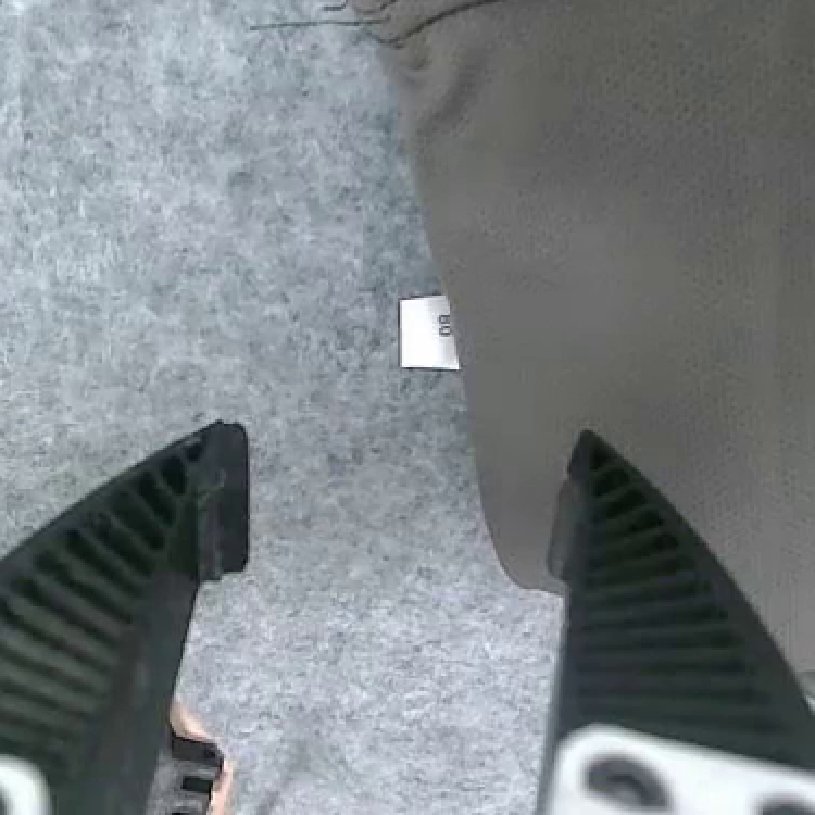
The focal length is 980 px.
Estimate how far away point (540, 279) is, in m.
0.181
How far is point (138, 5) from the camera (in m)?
0.188
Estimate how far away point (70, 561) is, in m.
0.102
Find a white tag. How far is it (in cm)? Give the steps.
Position in the image: (429, 333)
Edges: (429, 296), (429, 368)
Size in pixels = 368 - 296 = 72 px
True size ≈ 1.5 cm
Depth = focal length × true size / size in pixels = 980 × 1.5 / 72 = 20.4 cm
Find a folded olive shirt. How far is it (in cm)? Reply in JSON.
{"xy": [642, 205], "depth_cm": 17.0}
